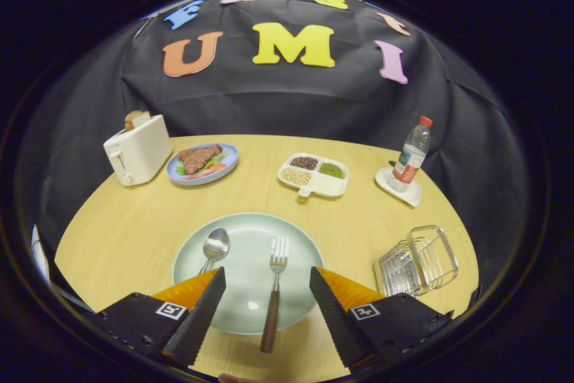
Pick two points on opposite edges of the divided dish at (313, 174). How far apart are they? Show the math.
Physical size ≈ 16.0 cm
Edge pixels: (279, 169), (346, 185)
Size in the image = sqrt((346 - 279)^2 + (185 - 169)^2) = 69 px
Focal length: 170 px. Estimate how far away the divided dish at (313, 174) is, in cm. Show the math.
Distance from the camera = focal length * physical size / size in the image = 170 * 16.0 / 69 = 39.4 cm
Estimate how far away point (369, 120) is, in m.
0.65
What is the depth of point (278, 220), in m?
0.26
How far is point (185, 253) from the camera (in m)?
0.20
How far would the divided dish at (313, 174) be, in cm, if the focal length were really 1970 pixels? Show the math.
Distance from the camera = focal length * physical size / size in the image = 1970 * 16.0 / 69 = 456.8 cm
